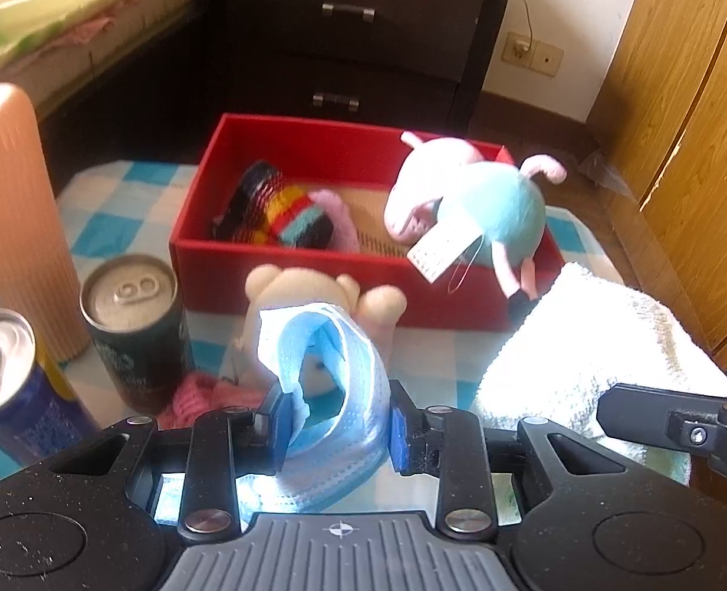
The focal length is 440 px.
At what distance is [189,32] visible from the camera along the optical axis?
24.71 inches

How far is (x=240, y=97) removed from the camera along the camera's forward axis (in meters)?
0.790

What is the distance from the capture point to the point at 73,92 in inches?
15.37

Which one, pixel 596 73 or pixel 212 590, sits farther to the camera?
pixel 596 73

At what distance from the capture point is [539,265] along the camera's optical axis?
12.97 inches

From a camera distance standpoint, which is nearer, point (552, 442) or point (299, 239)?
point (552, 442)

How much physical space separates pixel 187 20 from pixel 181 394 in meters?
0.699

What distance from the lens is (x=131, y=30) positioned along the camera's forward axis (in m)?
0.463

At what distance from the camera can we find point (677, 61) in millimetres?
685

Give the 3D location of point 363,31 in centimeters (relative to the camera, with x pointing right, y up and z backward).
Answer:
(0.5, 46.1, -67.3)

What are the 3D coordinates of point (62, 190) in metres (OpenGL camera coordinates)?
(-0.310, 0.108, -0.368)

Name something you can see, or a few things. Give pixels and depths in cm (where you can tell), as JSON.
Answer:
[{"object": "pig plush", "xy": [477, 210], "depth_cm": 26.7}, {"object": "dark nightstand", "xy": [359, 33], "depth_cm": 67.7}, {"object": "cream teddy bear", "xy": [295, 286], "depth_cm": 25.5}, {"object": "red box", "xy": [247, 222], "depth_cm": 33.2}, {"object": "blue face mask", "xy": [336, 369]}, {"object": "ribbed peach bottle", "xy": [6, 216], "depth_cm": 16.1}]

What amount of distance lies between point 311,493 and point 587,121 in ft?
4.434

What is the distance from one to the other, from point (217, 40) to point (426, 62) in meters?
0.392

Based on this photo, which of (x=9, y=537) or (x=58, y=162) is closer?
(x=9, y=537)

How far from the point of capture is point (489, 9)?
0.621 metres

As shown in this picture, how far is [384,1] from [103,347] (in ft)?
2.309

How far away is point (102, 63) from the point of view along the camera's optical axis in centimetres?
42.5
